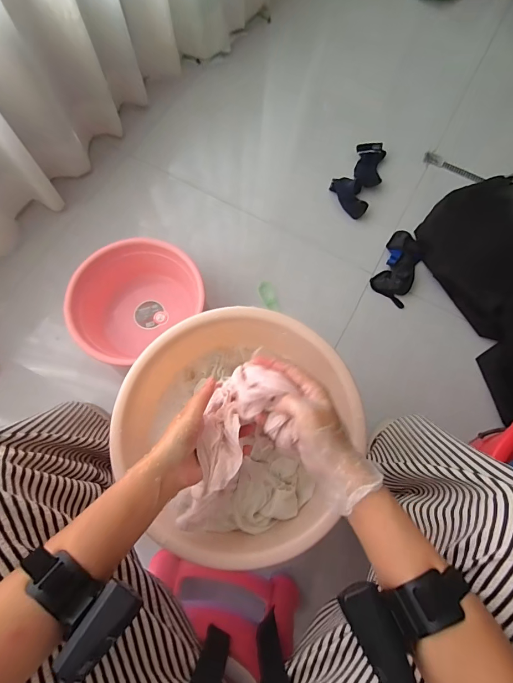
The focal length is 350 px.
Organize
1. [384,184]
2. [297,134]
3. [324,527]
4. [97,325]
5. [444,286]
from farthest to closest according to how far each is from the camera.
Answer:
1. [297,134]
2. [384,184]
3. [444,286]
4. [97,325]
5. [324,527]

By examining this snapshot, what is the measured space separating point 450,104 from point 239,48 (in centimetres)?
73.9

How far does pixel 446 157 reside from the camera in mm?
1054

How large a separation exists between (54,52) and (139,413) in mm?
861

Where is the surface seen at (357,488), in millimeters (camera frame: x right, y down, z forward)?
(94, 136, 323)

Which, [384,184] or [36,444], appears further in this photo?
[384,184]

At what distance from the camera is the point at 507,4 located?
1.350 metres

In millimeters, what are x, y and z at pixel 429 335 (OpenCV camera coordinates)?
(444, -15, 895)

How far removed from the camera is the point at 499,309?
0.854 m

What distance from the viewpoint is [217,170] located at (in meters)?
1.522

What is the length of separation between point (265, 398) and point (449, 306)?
2.370 ft

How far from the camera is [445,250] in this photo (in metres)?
0.903

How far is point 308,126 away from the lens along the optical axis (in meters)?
1.984

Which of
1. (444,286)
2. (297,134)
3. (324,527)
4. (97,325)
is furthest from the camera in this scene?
(297,134)

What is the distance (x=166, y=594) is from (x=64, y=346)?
24.34 inches

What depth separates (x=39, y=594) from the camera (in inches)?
11.27

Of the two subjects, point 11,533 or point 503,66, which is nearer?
point 11,533

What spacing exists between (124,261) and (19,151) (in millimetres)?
334

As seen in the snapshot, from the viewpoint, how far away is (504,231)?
858 mm

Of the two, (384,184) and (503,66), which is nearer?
(384,184)

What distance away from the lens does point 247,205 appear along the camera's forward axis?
1891 millimetres

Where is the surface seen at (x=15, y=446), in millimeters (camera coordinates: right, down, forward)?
(-279, 122, 404)

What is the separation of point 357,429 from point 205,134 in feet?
4.388
